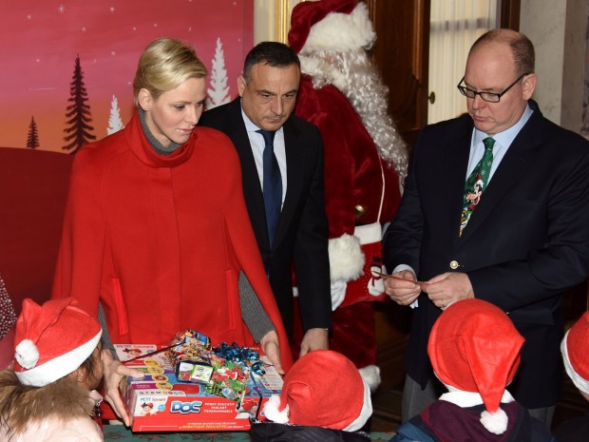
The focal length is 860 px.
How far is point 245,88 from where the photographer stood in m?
3.49

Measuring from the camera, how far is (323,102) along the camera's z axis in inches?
170

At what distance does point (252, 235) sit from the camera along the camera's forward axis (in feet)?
10.1

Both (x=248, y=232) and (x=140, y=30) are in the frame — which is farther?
(x=140, y=30)

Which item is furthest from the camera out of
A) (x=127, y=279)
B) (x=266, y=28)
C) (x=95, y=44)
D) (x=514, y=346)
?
(x=266, y=28)

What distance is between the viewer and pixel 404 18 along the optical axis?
5.46m

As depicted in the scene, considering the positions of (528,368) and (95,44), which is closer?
(528,368)

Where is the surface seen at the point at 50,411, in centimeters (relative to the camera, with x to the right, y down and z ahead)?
(-57, 44, 201)

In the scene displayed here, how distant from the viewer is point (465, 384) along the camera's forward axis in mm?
2069

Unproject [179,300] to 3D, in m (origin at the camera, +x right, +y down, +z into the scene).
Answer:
(-0.39, 0.27, 2.88)

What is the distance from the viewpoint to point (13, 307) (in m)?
3.79

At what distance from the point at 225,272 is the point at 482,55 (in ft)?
3.84

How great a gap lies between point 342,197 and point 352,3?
1033 millimetres

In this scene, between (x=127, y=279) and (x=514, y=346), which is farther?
(x=127, y=279)

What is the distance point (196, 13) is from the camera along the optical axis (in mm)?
4255

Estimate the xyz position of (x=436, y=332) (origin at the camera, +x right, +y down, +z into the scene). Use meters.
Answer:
(0.35, 0.28, 2.15)

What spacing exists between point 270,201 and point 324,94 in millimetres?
1026

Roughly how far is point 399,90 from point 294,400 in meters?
3.73

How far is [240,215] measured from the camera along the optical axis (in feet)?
10.00

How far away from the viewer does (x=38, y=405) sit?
2.02m

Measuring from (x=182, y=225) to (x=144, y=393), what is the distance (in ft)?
2.37

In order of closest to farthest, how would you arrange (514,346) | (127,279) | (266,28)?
(514,346)
(127,279)
(266,28)

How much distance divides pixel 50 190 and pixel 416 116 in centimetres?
275
